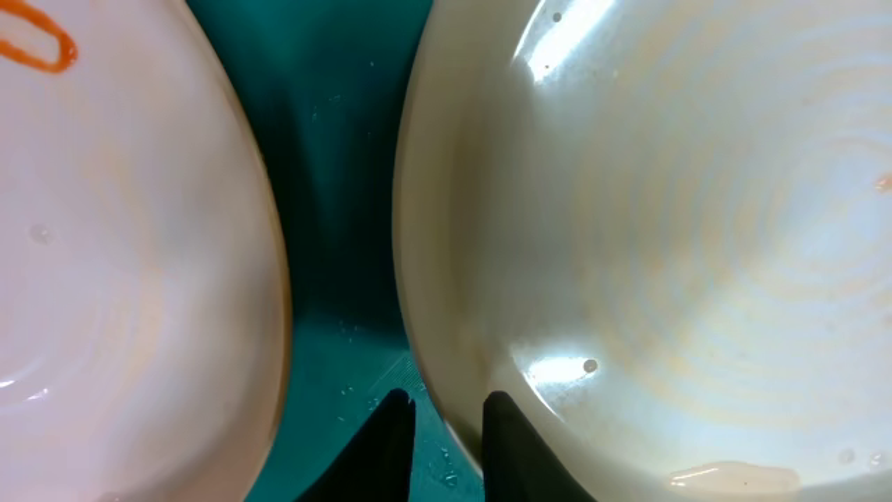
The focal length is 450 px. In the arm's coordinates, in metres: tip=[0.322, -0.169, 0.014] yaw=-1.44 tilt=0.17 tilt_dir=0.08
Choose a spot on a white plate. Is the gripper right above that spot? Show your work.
White plate: pixel (643, 225)
Going straight down, the gripper lands at: (443, 394)
Gap right in the picture ≈ 0.042 m
Gap up in the picture ≈ 0.038 m
Picture right, in the arm's axes = (cos(yaw), sin(yaw)) = (cos(-1.44), sin(-1.44)) = (0.130, -0.991)
Picture up, in the arm's axes = (-sin(yaw), cos(yaw)) = (0.991, 0.130)
Move = gap right × picture right + gap up × picture up = 0.042 × (0.130, -0.991) + 0.038 × (0.991, 0.130) = (0.043, -0.037) m
Goal = tip + move = (0.322, -0.169) + (0.043, -0.037) = (0.365, -0.206) m
Length of the move = √(0.043² + (-0.037)²) = 0.057 m
Lined up (within 0.02 m)? 0.057 ≥ 0.02, so no
